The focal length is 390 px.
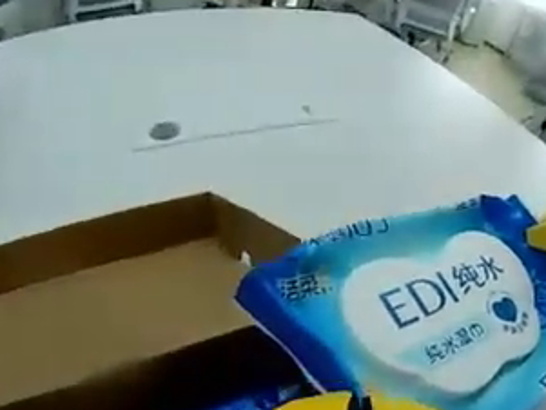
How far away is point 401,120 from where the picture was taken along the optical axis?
1.922 feet

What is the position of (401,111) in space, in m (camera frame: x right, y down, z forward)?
(0.214, -0.161, 0.611)

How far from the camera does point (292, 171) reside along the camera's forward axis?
1.470 ft

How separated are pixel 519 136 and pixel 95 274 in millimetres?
741

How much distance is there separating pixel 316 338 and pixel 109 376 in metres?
0.12

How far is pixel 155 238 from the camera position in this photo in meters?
0.32

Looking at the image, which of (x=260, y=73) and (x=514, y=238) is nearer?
(x=514, y=238)

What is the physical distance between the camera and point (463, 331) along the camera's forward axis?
140mm

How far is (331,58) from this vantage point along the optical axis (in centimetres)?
73.7

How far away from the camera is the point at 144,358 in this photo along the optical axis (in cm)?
17.8

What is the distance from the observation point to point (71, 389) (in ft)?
0.53

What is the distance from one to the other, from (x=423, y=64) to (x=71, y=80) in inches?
30.04

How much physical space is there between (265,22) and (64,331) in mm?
850

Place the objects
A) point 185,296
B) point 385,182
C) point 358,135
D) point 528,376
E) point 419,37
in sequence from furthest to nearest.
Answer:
1. point 419,37
2. point 358,135
3. point 385,182
4. point 185,296
5. point 528,376

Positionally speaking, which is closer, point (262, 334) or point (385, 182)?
point (262, 334)

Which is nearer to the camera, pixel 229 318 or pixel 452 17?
pixel 229 318

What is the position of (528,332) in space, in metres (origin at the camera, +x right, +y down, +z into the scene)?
(0.118, 0.062, 0.144)

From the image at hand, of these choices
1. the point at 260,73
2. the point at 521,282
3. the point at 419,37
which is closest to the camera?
the point at 521,282

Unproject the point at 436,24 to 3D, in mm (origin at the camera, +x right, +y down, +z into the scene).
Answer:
(1208, -1448, 2569)

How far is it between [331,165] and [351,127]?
4.33 inches

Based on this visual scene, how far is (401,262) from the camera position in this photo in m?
0.16

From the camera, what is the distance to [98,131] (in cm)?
46.8

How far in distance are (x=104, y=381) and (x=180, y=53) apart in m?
0.63
